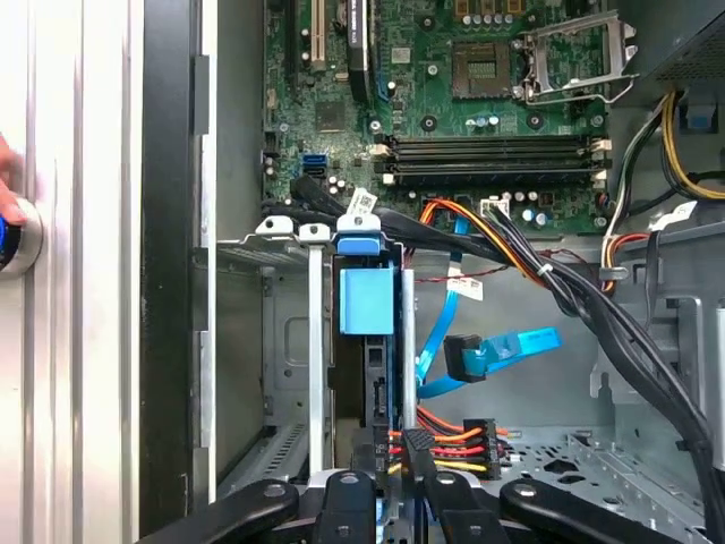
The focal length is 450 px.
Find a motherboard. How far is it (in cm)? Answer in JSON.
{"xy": [453, 91], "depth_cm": 32.0}
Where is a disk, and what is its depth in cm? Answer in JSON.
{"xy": [368, 299], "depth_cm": 17.9}
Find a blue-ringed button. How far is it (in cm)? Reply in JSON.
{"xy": [17, 238], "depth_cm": 33.4}
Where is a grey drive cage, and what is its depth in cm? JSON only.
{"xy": [316, 363], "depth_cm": 18.3}
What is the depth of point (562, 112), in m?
0.317
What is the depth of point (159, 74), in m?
0.170
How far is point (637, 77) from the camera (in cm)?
28.7
